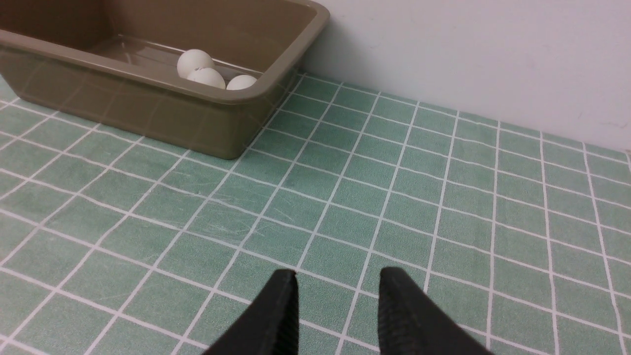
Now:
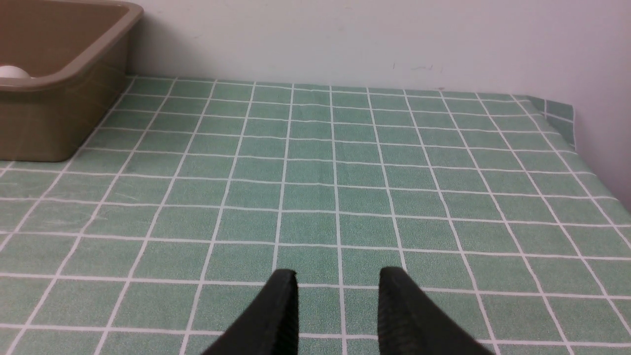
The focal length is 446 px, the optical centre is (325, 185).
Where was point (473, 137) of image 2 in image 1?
out of view
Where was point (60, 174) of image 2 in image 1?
[228, 174]
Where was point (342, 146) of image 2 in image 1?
[504, 203]
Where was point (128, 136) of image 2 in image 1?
[291, 143]
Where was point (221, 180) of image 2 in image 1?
[372, 217]
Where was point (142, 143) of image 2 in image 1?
[303, 154]
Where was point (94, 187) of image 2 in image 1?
[256, 196]
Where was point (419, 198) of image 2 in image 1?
[586, 295]
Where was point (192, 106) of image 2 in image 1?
[353, 120]
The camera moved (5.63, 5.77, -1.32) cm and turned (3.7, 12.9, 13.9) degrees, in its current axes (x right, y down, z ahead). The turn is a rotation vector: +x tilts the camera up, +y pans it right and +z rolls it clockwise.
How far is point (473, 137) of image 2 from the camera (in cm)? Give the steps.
Same point in image 1: out of view, so can't triangulate
Depth by eye ≈ 50.5 cm
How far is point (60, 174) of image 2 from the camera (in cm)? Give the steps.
Same point in image 1: (228, 174)
Lens distortion: small
Without the rotation = (228, 174) rotated by (-3.7, -12.9, -13.9) degrees = (120, 241)
Disparity in y = 241 - 174 = 67 px
Pixels from centre = 241 - 185 = 56 px
Depth = (focal length · move down - pixels from centre · move ahead) / disparity = (446 · 5.77 - 56 · (-1.32)) / 67 = (2573.42 - (-73.92)) / 67 = 2647.34 / 67 = 39.5 cm
